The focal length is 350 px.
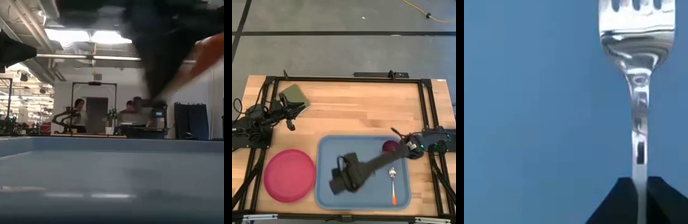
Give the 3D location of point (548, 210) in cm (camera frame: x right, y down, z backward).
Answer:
(-1.3, 4.6, -16.3)

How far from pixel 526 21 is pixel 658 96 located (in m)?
0.07

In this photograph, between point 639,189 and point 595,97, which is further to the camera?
point 595,97

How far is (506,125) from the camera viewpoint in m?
0.16

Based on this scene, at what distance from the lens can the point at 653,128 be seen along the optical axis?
0.16 meters

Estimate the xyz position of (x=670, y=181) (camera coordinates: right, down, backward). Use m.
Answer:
(0.043, 0.032, -0.156)

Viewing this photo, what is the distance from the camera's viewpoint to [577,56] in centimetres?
15.9

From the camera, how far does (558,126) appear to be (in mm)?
161

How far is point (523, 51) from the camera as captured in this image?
0.529ft

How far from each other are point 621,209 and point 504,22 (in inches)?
4.41

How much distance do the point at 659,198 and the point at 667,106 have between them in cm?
7.9

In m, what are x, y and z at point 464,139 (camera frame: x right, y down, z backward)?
(-0.051, 0.013, -0.166)

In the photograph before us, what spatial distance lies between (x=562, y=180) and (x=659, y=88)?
61 mm

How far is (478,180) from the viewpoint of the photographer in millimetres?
166

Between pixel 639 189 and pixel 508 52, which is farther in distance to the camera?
pixel 508 52

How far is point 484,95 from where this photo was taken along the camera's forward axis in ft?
0.54

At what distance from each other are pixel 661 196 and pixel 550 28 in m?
0.10

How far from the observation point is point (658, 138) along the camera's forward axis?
0.16m

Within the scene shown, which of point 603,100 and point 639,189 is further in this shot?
point 603,100

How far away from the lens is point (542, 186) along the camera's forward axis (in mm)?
163
